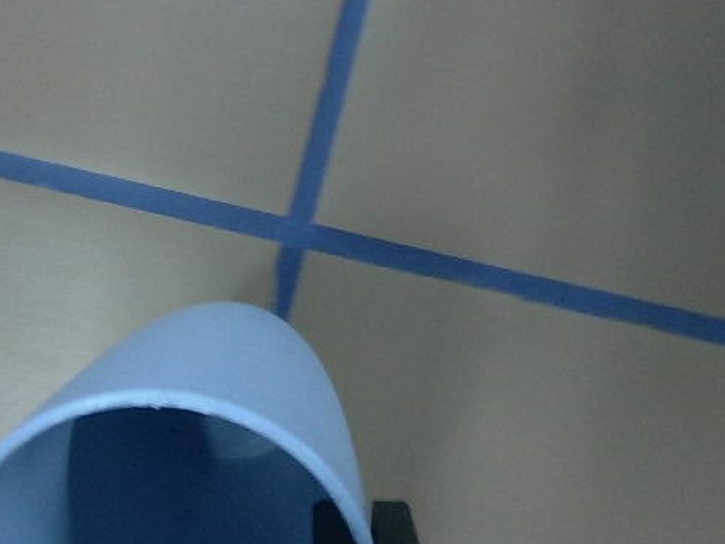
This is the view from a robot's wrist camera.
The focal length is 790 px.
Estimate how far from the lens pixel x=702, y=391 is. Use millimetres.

approx. 310 mm

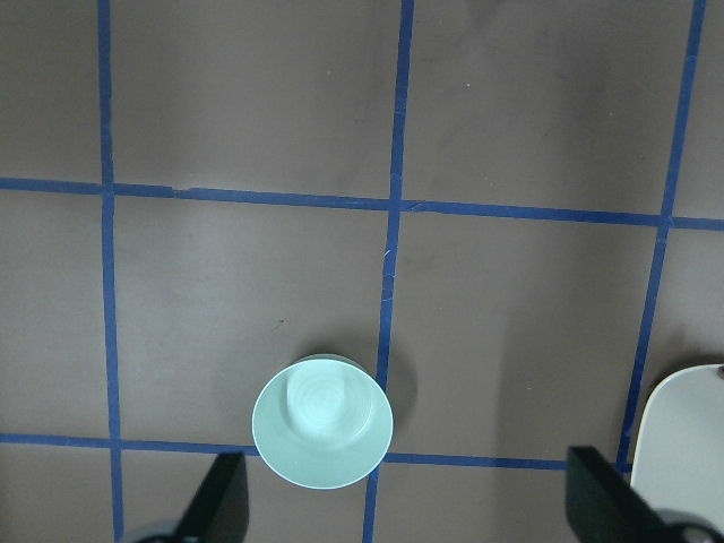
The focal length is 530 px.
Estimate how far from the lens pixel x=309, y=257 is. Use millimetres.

approx. 460 mm

